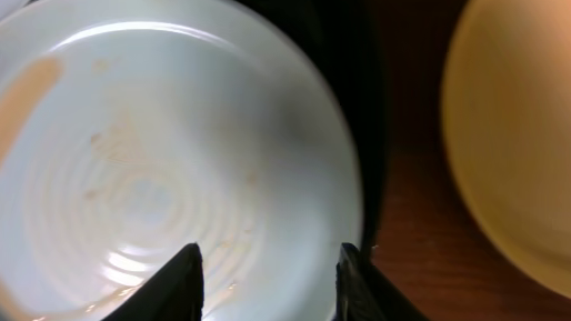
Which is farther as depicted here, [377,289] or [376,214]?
[376,214]

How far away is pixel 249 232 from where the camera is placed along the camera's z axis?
6.64 inches

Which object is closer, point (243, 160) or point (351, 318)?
point (351, 318)

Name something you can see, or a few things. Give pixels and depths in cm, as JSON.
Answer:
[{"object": "yellow plate", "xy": [536, 112], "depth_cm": 18.1}]

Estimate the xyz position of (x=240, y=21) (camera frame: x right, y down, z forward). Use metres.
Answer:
(-0.021, -0.064, 0.161)

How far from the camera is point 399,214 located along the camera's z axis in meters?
0.180

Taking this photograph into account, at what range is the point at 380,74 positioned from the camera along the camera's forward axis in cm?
17.5

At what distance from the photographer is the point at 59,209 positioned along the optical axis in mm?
159

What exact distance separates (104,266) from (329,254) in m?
0.102

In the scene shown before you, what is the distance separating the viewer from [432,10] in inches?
7.00

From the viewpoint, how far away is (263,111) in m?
0.168

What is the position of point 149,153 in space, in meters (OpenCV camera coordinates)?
(-0.063, -0.003, 0.163)

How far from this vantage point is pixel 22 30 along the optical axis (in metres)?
0.150

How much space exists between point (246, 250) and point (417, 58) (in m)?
0.124

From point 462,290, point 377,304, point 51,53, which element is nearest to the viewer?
point 377,304

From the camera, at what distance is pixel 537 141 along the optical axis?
0.181m

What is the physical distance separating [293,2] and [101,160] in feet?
0.382

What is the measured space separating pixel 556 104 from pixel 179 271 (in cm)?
19.4
